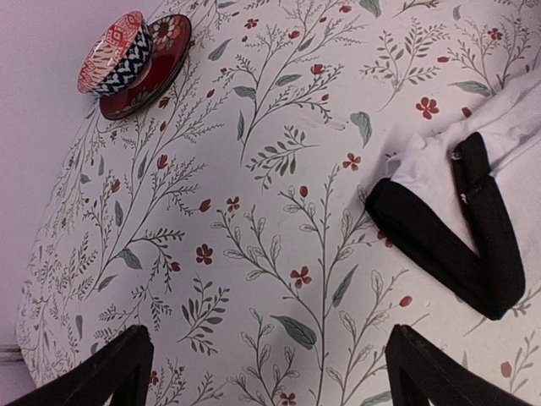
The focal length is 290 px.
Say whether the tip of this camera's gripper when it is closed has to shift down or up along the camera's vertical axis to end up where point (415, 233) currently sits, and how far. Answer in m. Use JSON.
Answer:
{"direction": "up", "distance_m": 0.032}

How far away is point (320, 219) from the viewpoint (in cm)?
18.6

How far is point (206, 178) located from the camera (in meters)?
0.234

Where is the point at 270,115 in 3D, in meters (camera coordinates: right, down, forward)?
(0.002, -0.067, 0.223)

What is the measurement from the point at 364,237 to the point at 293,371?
10.0 cm

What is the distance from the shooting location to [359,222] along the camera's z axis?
175mm

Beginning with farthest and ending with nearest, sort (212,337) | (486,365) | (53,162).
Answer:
(53,162) → (212,337) → (486,365)

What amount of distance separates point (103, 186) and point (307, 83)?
25.0cm

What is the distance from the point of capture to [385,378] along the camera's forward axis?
5.61 inches

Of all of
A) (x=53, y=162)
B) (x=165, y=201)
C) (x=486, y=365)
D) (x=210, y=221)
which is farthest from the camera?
(x=53, y=162)

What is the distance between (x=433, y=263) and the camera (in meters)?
0.146

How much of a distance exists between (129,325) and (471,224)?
28.6 centimetres

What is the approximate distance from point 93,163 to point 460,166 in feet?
1.260

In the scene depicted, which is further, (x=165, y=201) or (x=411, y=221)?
(x=165, y=201)

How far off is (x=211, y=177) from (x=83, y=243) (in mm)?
198

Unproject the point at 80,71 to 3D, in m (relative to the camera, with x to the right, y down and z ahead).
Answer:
(-0.239, -0.163, 0.290)

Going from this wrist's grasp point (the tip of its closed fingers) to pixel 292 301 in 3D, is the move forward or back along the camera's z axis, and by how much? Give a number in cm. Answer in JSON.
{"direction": "forward", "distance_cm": 8.6}

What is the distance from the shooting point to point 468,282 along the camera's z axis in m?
0.132

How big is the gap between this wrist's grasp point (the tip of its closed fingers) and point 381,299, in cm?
9.4

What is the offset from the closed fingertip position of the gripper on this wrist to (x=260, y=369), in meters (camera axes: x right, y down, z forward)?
(-0.006, 0.065, 0.082)

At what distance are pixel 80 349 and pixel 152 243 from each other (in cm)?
18.2

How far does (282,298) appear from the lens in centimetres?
18.3

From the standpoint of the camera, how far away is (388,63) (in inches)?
7.56

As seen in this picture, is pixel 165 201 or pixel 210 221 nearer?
pixel 210 221

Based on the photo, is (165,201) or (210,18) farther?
(210,18)

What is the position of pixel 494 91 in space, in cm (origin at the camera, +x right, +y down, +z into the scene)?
(16.1, -7.7, 15.3)

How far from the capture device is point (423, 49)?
0.182 metres
